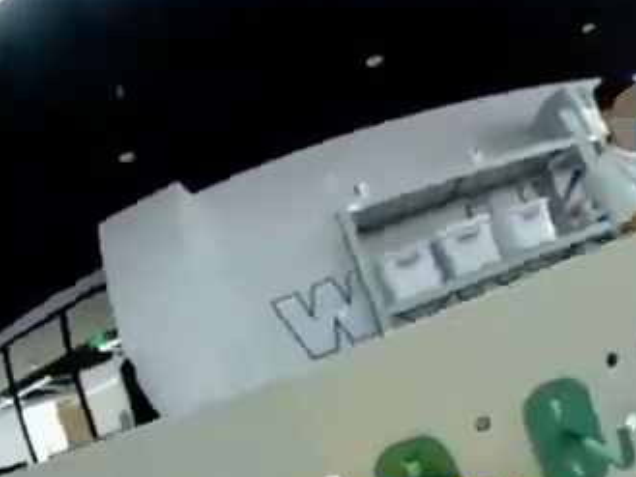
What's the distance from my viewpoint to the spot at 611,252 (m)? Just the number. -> 0.12
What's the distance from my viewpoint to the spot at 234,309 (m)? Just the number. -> 2.65
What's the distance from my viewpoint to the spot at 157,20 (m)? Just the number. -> 1.71
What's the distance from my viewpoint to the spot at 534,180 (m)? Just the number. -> 2.72
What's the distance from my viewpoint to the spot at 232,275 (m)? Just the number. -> 2.74
